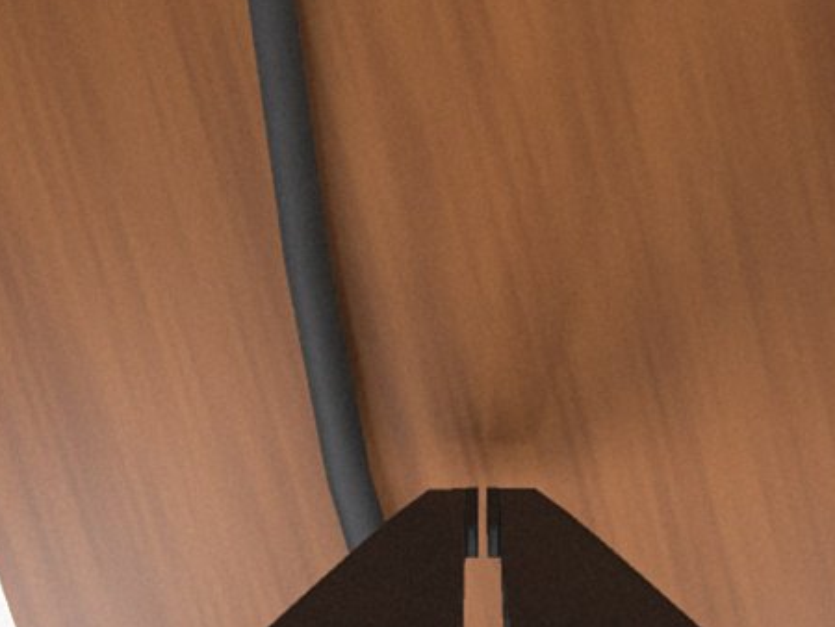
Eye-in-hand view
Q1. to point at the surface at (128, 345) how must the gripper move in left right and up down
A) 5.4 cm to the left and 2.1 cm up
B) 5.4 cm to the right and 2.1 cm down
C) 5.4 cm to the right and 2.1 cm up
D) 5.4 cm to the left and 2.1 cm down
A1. A

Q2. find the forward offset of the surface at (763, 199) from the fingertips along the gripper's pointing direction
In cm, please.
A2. 0.7 cm.

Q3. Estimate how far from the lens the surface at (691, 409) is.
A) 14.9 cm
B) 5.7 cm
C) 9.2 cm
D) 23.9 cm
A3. A

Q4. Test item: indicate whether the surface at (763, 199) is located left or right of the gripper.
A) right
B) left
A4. A

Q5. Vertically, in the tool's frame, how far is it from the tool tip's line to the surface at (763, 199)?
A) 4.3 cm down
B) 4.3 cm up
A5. B

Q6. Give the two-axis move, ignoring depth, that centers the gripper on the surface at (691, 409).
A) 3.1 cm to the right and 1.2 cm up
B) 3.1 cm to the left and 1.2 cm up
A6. A

